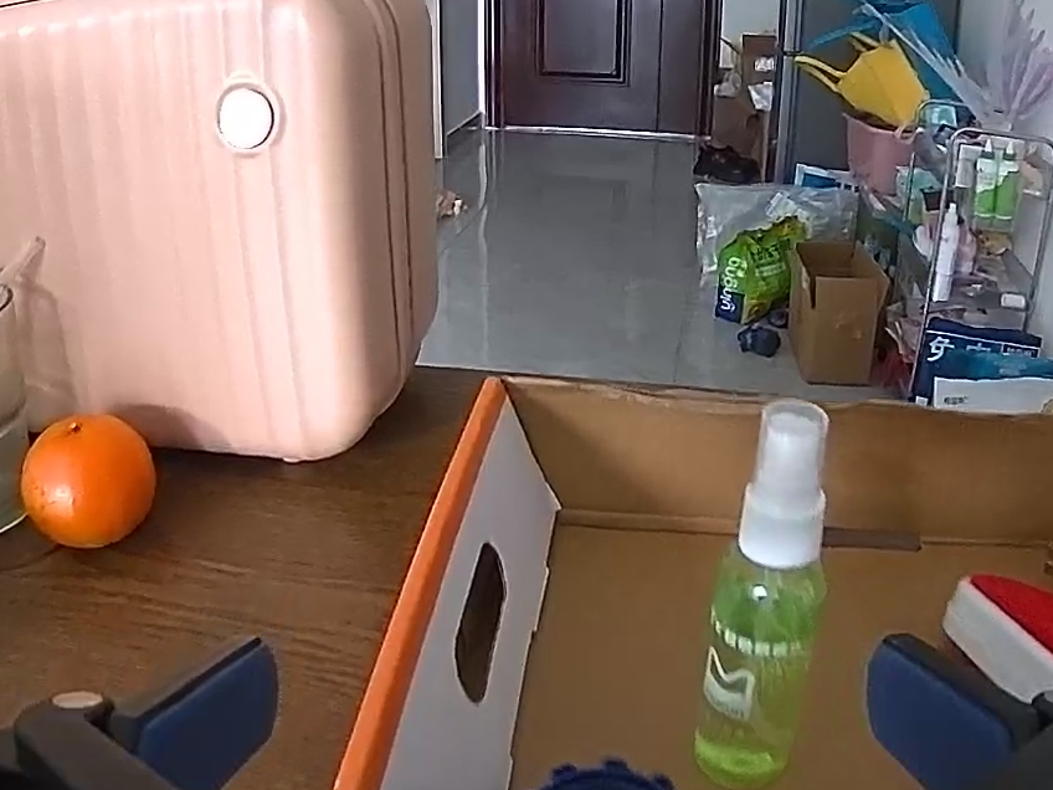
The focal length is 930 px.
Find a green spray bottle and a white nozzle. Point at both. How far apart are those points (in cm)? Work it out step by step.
Green spray bottle: pixel (769, 594), depth ≈ 24.6 cm
White nozzle: pixel (782, 516), depth ≈ 23.8 cm
Difference in the image plane ≈ 2.2 cm
Depth difference = 24.6 - 23.8 = 0.8 cm
Distance = √(difference in the image plane² + depth difference²) = √(2.2² + 0.8²) = 2.3 cm
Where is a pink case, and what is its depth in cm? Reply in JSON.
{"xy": [210, 128], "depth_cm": 35.1}
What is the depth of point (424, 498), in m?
0.426
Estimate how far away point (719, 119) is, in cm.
417.0
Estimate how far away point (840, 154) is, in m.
2.733
